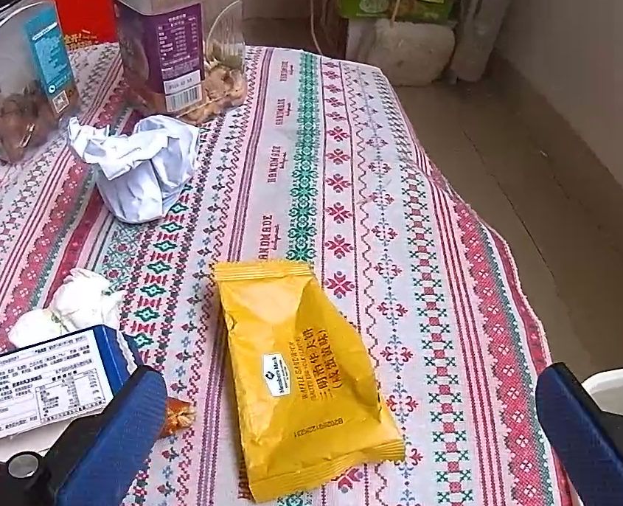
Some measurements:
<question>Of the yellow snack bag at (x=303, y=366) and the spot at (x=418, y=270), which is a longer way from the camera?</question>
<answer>The spot at (x=418, y=270)</answer>
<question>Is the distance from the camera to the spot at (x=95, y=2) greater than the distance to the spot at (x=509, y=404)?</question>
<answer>Yes</answer>
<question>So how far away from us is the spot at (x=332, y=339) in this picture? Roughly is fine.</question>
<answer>0.24 m</answer>
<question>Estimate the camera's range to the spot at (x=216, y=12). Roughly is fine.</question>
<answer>0.31 m</answer>
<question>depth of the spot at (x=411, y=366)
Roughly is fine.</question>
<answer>0.25 m</answer>
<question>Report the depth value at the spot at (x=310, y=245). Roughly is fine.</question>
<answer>0.29 m</answer>
